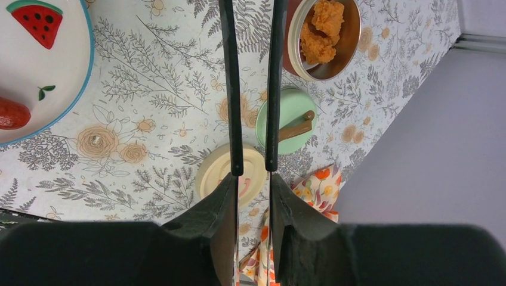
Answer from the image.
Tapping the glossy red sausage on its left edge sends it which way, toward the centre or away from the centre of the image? toward the centre
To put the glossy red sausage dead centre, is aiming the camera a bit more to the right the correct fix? no
